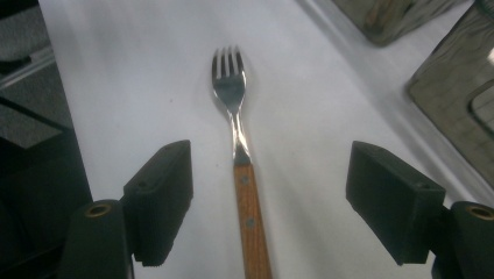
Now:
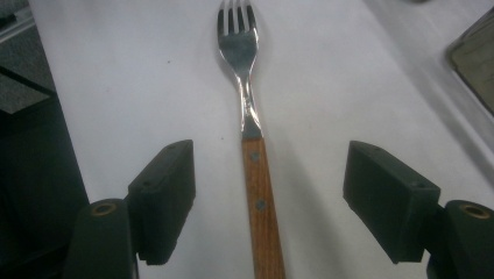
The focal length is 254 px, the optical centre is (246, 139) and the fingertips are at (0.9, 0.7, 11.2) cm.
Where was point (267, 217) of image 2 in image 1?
[256, 234]
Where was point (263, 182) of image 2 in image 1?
[252, 202]
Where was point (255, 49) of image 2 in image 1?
[244, 89]
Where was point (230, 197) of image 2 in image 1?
[223, 216]
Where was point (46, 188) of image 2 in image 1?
[56, 214]
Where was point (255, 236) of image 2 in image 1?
[246, 251]
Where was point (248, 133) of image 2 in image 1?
[239, 160]
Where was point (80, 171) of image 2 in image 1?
[91, 193]
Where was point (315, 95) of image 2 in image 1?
[296, 126]
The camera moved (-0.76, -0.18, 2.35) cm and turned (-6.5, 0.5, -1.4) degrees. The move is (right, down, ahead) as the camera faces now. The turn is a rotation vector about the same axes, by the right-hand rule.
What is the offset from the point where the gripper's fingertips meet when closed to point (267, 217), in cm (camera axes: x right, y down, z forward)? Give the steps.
Match in image 1: (256, 234)
Lens distortion: small
With the camera's turn undone = (256, 234) rotated by (6.5, -0.5, 1.4) degrees = (252, 203)
Shift in x = 252 - 267 = -15 px
Pixels from centre = 252 - 246 = 6 px
Depth = (focal length * move right - pixels from centre * move ahead) / shift = (254 * (-0.76) - 6 * 2.35) / (-15) = (-193.04 - 14.1) / (-15) = -207.14 / (-15) = 13.8 cm
Right of the camera = (x - centre x) * depth / focal length = (267 - 246) * 13.8 / 254 = 1.1 cm
Down from the camera = (y - centre y) * depth / focal length = (217 - 139) * 13.8 / 254 = 4.2 cm
Offset = (right, down, depth) - fingertips = (1.1, 4.2, 13.8) - (0.9, 0.7, 11.2) = (0.2, 3.5, 2.6) cm
Between the fingers? no
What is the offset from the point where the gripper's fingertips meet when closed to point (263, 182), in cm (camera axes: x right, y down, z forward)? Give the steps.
Match in image 1: (252, 202)
Lens distortion: small
With the camera's turn undone = (252, 202) rotated by (6.5, -0.5, 1.4) degrees = (249, 172)
Shift in x = 249 - 263 = -14 px
Pixels from centre = 249 - 246 = 3 px
Depth = (focal length * move right - pixels from centre * move ahead) / shift = (254 * (-0.76) - 3 * 2.35) / (-14) = (-193.04 - 7.05) / (-14) = -200.09 / (-14) = 14.3 cm
Right of the camera = (x - centre x) * depth / focal length = (263 - 246) * 14.3 / 254 = 1.0 cm
Down from the camera = (y - centre y) * depth / focal length = (182 - 139) * 14.3 / 254 = 2.4 cm
Offset = (right, down, depth) - fingertips = (1.0, 2.4, 14.3) - (0.9, 0.7, 11.2) = (0.1, 1.7, 3.1) cm
Between the fingers? no
